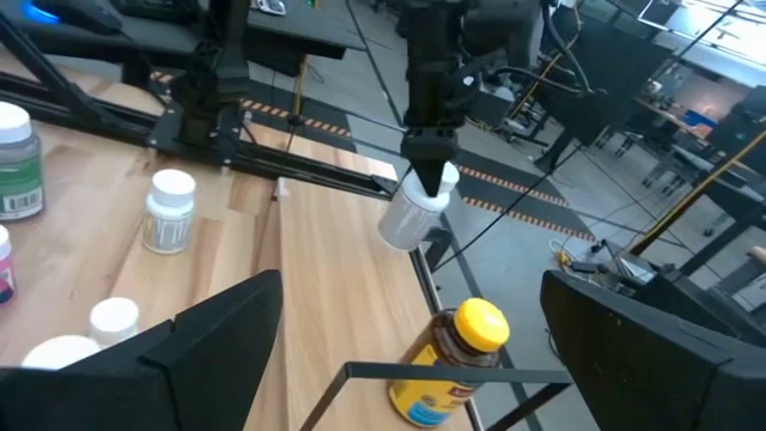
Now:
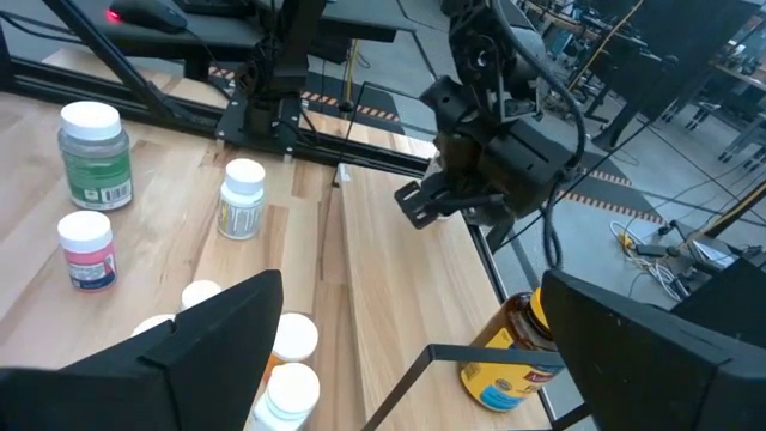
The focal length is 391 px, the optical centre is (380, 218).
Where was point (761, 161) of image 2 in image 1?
[676, 187]
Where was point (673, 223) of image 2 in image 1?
[603, 241]
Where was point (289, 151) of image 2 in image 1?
[226, 163]
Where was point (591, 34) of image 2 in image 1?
[534, 64]
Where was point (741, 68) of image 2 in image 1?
[659, 104]
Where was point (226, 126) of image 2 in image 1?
[160, 134]
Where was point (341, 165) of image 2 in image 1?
[281, 179]
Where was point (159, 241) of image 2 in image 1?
[72, 254]
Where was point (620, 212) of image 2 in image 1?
[558, 230]
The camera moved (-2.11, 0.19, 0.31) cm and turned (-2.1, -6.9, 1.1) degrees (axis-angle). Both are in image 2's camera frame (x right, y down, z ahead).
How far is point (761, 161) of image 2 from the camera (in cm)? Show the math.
Same point in image 1: (676, 187)
Lens distortion: small
Corrected for the turn = (676, 187) rotated by (2.1, 6.9, -1.1) degrees = (759, 162)
Shift in x = 759 - 761 = -2 px, too small to triangulate
Depth: about 458.6 cm
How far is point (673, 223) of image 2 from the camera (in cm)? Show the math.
Same point in image 1: (603, 241)
Lens distortion: small
Corrected for the turn = (603, 241) rotated by (2.1, 6.9, -1.1) degrees = (670, 223)
Shift in x = 670 - 673 = -3 px, too small to triangulate
Depth: about 291.2 cm
